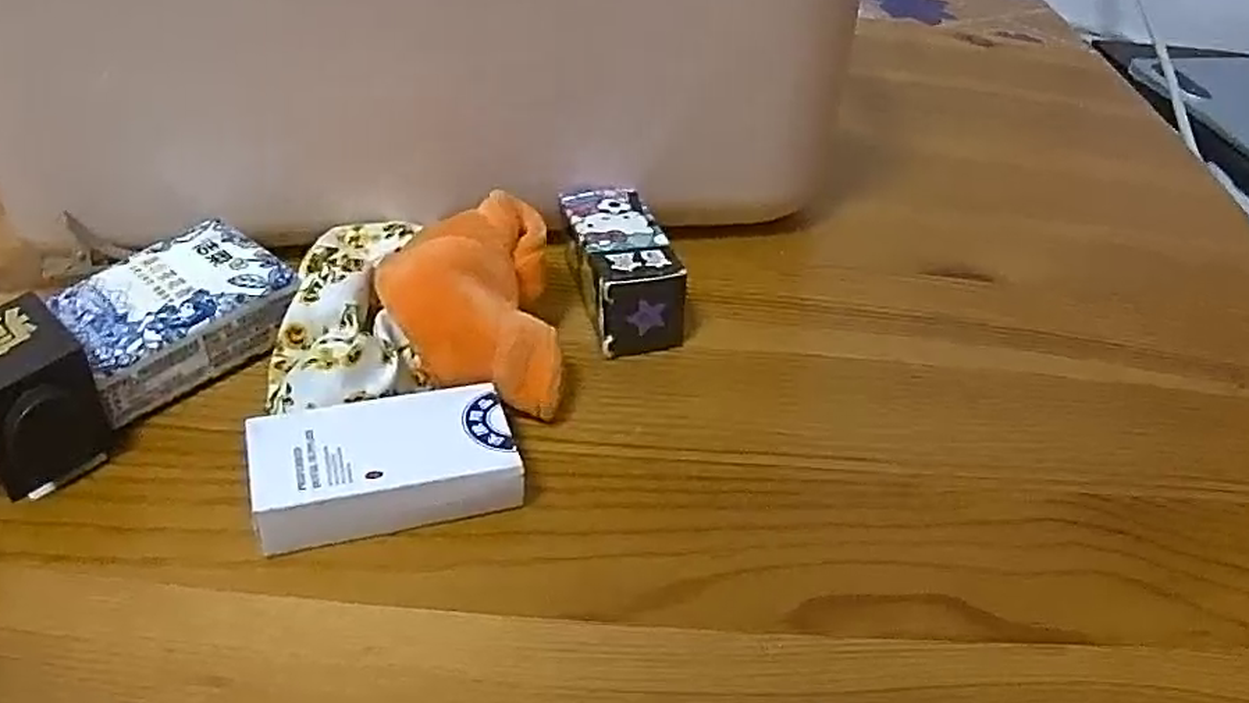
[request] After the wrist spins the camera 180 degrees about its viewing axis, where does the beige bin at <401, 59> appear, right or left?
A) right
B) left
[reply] A) right
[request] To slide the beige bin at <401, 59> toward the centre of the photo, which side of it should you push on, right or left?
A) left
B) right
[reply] A) left
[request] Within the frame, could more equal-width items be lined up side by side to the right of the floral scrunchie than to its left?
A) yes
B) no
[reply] A) yes
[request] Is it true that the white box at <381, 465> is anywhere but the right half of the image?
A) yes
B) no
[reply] A) yes
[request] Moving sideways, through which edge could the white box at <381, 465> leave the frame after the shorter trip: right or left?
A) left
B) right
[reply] A) left
